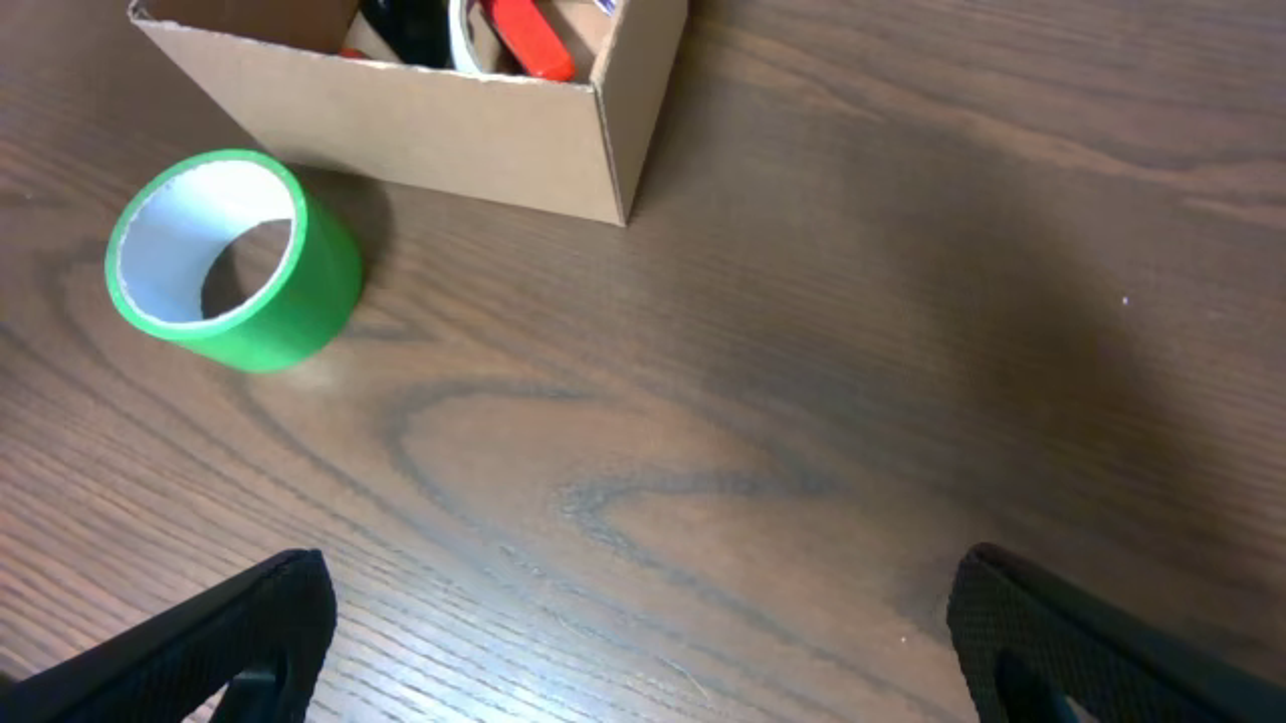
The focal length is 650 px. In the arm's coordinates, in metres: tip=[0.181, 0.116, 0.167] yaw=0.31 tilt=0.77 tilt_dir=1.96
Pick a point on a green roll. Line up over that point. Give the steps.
Green roll: pixel (230, 189)
Spot straight below the gripper: (672, 590)
Error right in the picture ≈ -0.204 m
Error up in the picture ≈ 0.175 m
Picture right, in the arm's axes = (cos(yaw), sin(yaw)) = (cos(0.31), sin(0.31)) = (0.952, 0.305)
Picture up, in the arm's axes = (-sin(yaw), cos(yaw)) = (-0.305, 0.952)
Move = error right × picture right + error up × picture up = -0.204 × (0.952, 0.305) + 0.175 × (-0.305, 0.952) = (-0.248, 0.104) m
Target = tip + move = (0.181, 0.116) + (-0.248, 0.104) = (-0.067, 0.220) m
Length of the move = √((-0.248)² + 0.104²) = 0.269 m
Already lined up (within 0.02 m)? 0.269 ≥ 0.02, so no
